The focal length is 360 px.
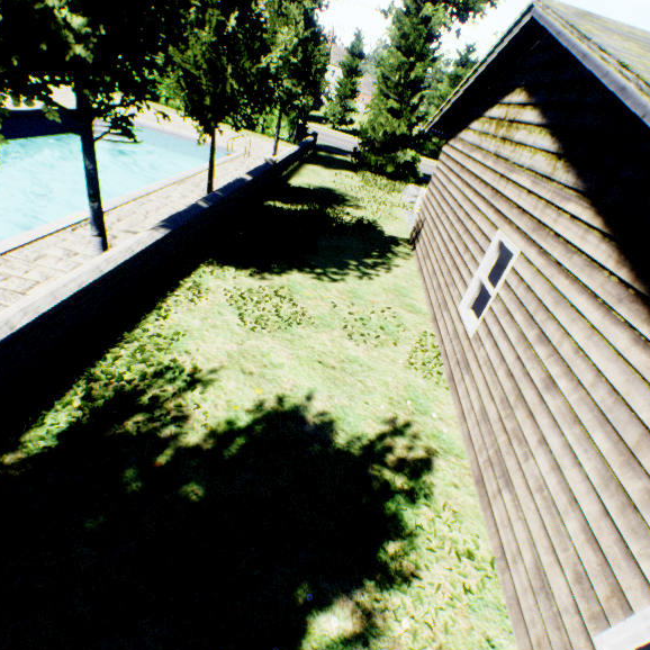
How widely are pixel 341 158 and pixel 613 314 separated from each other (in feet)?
81.6

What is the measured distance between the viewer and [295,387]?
5448 mm

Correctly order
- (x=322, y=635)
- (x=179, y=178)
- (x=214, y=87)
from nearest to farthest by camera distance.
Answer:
(x=322, y=635)
(x=214, y=87)
(x=179, y=178)

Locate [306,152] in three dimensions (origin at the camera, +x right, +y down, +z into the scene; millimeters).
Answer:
(-1109, -10715, 22303)

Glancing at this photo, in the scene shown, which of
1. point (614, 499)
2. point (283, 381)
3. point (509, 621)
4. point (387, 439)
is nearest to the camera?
point (614, 499)

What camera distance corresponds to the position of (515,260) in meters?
5.16

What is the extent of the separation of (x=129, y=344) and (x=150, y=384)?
929 millimetres

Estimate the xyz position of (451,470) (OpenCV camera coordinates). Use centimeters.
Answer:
(172, 197, 484)

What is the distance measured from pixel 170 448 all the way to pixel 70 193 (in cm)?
1410

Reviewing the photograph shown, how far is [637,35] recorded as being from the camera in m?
5.00

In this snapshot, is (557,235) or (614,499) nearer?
(614,499)

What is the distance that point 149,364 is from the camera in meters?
5.07

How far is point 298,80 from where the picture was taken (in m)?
16.6

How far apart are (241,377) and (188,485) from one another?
1764mm

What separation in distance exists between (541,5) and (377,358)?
19.3 feet

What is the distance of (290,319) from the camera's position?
6916 millimetres

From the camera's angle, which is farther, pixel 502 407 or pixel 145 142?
pixel 145 142

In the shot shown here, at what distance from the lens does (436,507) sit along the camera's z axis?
4269mm

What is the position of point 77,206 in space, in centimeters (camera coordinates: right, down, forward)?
(-902, -433, 1337)

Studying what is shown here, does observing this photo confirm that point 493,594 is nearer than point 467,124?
Yes

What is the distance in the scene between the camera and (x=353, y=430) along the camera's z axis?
5.02 meters

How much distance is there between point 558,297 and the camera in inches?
158

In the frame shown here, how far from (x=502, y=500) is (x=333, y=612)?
2.19 meters
